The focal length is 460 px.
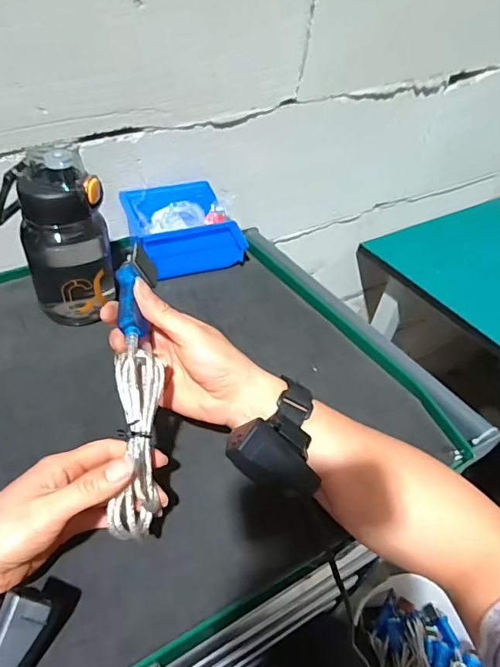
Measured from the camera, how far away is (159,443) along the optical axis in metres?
0.406

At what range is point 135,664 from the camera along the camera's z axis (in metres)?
0.276

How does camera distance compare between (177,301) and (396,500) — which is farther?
(177,301)

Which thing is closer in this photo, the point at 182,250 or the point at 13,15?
the point at 13,15

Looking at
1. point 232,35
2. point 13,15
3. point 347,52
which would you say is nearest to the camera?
point 13,15

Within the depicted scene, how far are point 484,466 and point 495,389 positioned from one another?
24.6cm

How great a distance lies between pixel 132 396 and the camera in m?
0.321

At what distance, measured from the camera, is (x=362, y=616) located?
0.902 metres

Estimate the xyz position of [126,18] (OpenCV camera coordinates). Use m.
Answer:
(-0.127, -0.302, 0.500)

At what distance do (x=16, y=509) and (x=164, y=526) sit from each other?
0.127 m

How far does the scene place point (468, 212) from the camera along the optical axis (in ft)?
4.319

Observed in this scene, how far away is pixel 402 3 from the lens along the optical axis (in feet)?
2.314

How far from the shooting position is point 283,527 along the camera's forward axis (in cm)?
34.8

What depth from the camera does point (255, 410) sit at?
36.0 centimetres

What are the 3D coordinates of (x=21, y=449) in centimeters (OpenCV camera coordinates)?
(-21.1, 10.8, 39.0)

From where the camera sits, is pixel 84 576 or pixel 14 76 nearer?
pixel 84 576

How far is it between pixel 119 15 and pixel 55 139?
0.429ft

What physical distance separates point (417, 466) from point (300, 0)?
54.4 cm

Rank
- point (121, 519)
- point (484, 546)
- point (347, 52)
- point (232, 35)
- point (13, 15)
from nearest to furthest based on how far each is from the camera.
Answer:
point (121, 519), point (484, 546), point (13, 15), point (232, 35), point (347, 52)

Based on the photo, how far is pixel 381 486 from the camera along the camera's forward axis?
1.098 ft

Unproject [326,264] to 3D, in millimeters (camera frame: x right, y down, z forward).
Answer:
(137, -118, 936)

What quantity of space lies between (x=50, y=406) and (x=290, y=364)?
249 mm

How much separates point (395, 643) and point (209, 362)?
84.3 centimetres
